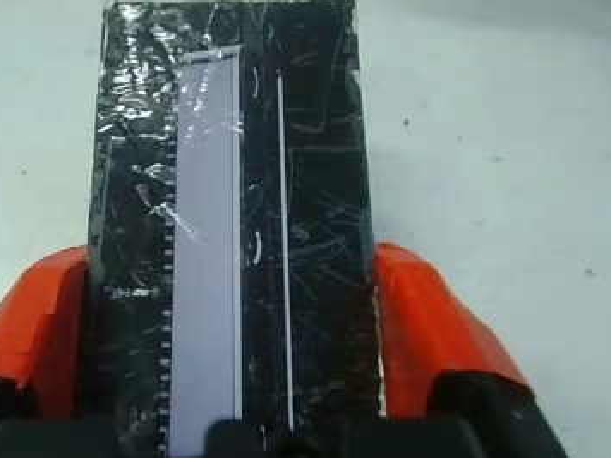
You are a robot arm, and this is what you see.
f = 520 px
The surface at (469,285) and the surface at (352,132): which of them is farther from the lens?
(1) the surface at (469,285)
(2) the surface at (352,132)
(1)
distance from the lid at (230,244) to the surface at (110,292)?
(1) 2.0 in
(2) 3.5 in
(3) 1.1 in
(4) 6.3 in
(3)
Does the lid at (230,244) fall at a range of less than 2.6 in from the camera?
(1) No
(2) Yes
(1)
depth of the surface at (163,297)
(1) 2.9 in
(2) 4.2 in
(2)
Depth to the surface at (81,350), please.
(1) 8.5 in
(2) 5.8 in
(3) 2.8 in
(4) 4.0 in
(4)
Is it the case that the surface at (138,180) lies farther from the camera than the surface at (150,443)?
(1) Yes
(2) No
(1)
